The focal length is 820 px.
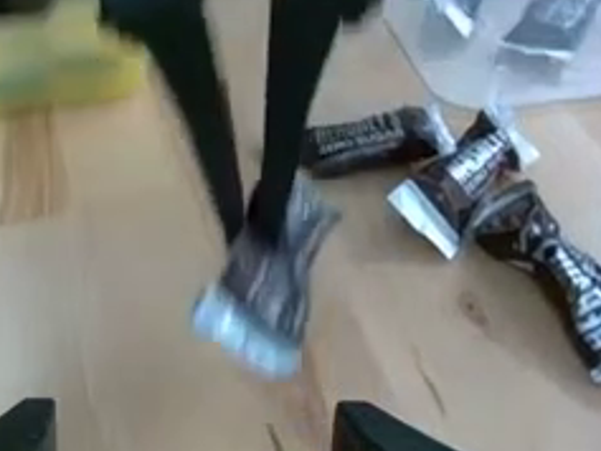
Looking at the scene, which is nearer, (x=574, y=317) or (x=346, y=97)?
(x=574, y=317)

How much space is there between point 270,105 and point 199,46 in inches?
0.98

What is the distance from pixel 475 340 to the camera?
29.5 centimetres

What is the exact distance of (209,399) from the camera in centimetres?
26.6

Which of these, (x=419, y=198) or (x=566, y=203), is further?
(x=566, y=203)

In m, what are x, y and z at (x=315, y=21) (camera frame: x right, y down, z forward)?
(0.003, -0.052, 0.220)

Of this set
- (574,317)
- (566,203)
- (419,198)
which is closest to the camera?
(574,317)

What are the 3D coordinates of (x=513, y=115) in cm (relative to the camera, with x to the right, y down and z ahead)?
(9.0, -4.7, 39.3)

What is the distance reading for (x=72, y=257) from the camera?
1.005 ft

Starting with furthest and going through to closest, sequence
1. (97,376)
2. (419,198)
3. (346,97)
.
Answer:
(346,97) > (419,198) > (97,376)

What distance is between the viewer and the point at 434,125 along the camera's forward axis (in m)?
0.356

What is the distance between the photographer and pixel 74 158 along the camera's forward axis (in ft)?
1.145

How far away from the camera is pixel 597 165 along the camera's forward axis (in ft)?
1.220

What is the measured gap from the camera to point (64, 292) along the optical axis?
29.3 centimetres

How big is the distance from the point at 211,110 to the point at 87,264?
102mm

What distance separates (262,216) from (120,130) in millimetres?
150

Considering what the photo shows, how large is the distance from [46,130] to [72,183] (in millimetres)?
40

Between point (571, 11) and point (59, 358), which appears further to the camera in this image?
point (571, 11)

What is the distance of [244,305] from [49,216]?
0.138m

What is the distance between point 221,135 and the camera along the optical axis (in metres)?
0.234

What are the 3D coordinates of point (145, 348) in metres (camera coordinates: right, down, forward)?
(-0.053, 0.042, 0.278)

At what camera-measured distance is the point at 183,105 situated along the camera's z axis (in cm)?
23.0

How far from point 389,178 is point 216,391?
0.422 feet
